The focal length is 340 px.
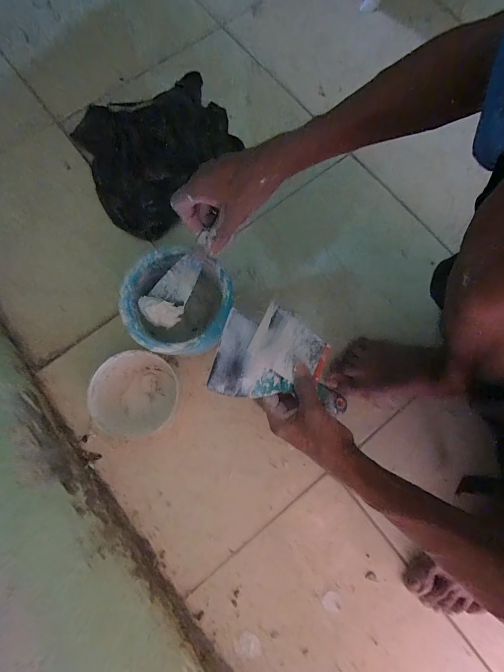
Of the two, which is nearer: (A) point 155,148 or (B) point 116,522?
(B) point 116,522

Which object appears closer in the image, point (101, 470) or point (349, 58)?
point (101, 470)

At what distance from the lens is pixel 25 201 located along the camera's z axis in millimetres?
601

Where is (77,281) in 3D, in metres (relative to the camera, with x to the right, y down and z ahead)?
(-0.301, -0.093, 0.582)

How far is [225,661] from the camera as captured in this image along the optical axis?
0.446 meters

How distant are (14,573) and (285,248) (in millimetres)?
523

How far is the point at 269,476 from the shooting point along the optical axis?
1.641ft

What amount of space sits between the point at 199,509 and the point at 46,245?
508mm

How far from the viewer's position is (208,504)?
492 mm

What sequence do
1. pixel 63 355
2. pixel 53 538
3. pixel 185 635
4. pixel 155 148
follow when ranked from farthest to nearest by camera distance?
pixel 155 148 → pixel 63 355 → pixel 185 635 → pixel 53 538

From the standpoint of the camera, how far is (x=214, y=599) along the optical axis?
46.2 cm

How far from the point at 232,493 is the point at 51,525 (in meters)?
0.234

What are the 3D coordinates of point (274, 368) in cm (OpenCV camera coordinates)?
(2.6, 3.9, 39.8)

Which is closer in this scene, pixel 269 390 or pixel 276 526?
pixel 269 390

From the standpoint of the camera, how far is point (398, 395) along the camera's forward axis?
1.667ft

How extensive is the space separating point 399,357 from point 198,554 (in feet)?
1.344

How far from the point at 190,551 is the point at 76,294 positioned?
1.455 feet

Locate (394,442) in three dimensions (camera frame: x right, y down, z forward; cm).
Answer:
(21.3, 15.9, 50.5)

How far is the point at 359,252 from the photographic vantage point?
1.935ft

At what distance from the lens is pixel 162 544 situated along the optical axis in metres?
0.477

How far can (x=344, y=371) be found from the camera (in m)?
0.518

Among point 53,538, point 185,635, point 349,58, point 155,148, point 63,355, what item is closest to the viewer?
point 53,538

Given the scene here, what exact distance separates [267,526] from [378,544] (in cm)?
15.9
